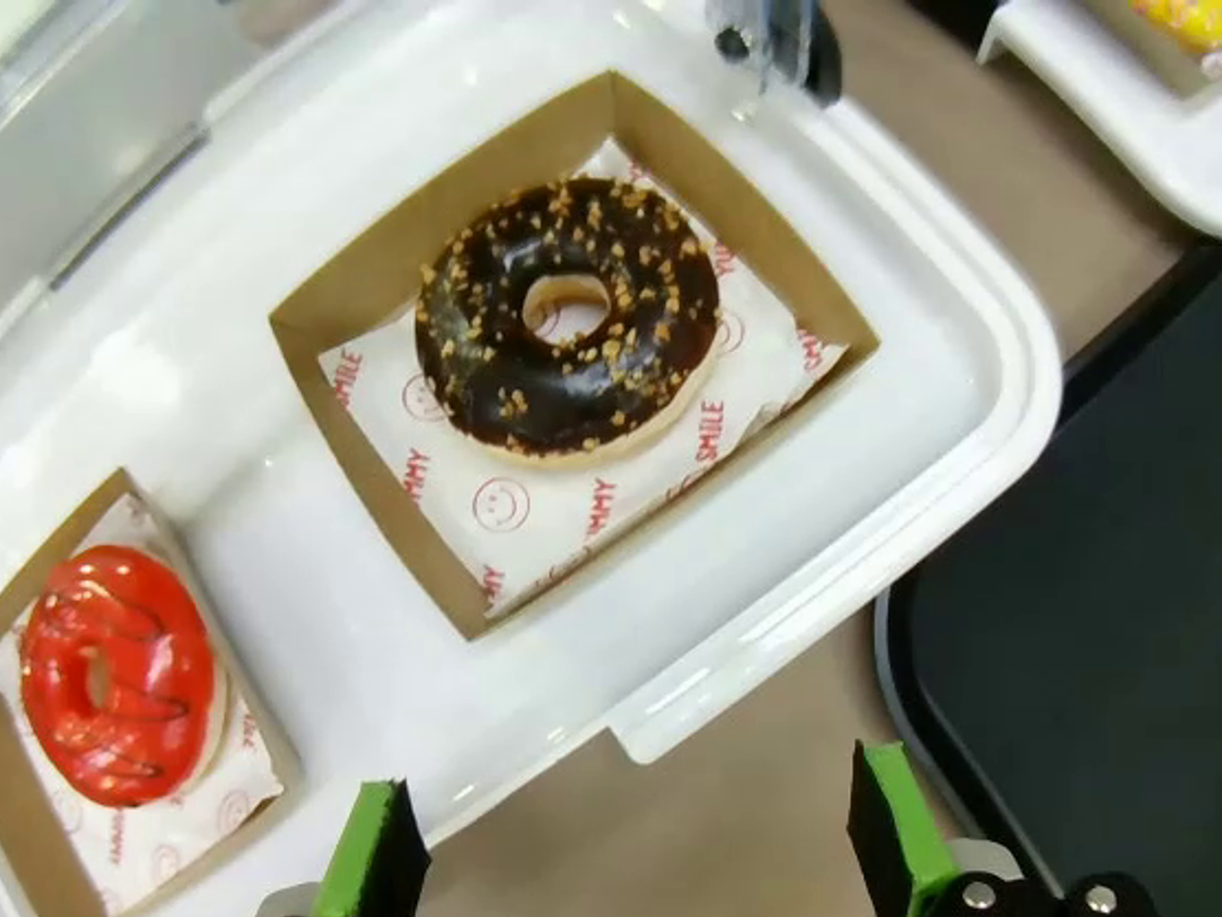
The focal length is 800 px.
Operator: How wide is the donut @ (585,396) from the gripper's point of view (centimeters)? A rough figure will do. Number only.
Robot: 9
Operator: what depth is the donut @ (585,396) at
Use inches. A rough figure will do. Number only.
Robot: 9
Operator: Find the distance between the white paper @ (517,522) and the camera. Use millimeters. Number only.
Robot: 247
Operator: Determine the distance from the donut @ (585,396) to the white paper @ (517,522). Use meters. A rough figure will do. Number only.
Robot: 0.05
